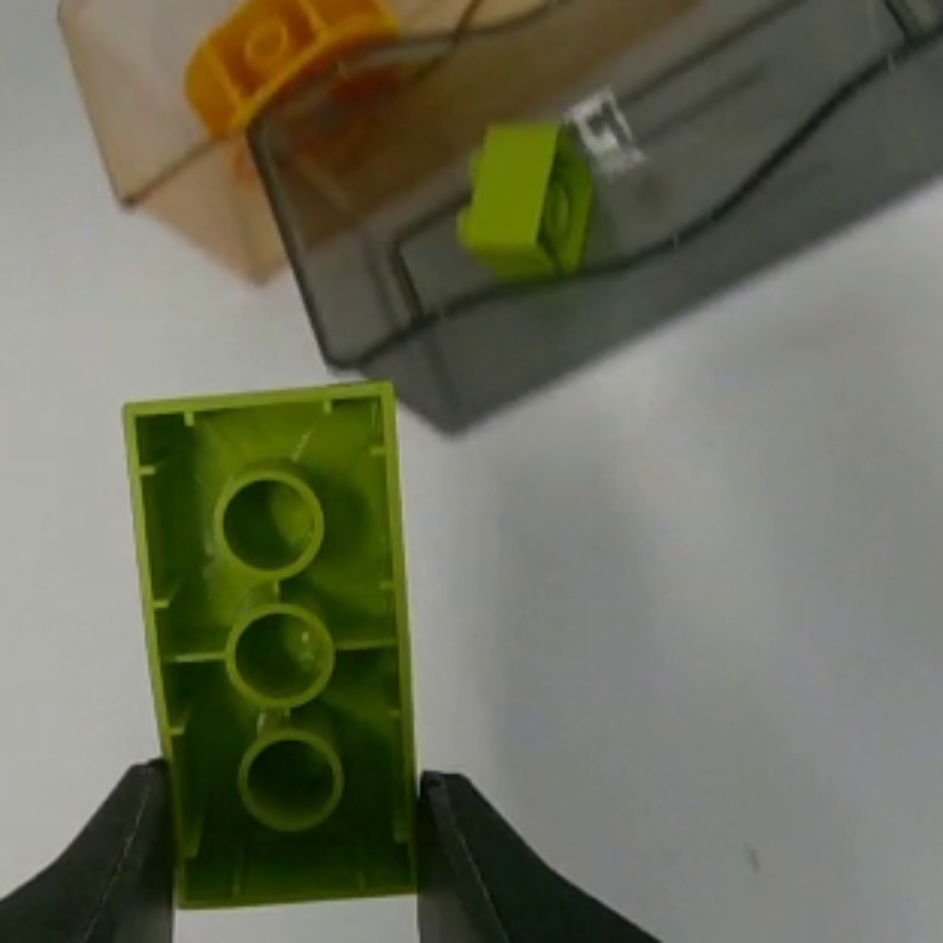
> Is the 7 centimeters finger gap too small to fit the long lime-green brick at 279,654?
No
> To bring the orange brick at 279,34 over to the long lime-green brick at 279,654, does the robot need to move it down or up in the image?
down
> what sideways direction should the long lime-green brick at 279,654 move in to be centred in the image horizontally?
right
> In terms of distance from the camera, is the long lime-green brick at 279,654 closer or farther than the orange brick at 279,34?
closer
> left or right: which way must the orange brick at 279,34 shift to be centred horizontally in the frame?
right
